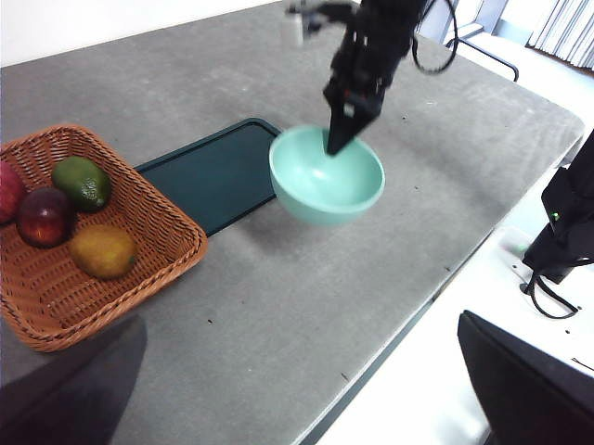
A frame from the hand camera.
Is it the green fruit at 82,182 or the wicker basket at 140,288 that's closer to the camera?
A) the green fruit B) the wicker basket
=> B) the wicker basket
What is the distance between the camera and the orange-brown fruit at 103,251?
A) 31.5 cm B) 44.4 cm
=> B) 44.4 cm
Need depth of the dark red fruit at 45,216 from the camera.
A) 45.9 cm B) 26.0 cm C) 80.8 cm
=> A) 45.9 cm
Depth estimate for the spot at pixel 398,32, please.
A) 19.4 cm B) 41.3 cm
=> B) 41.3 cm
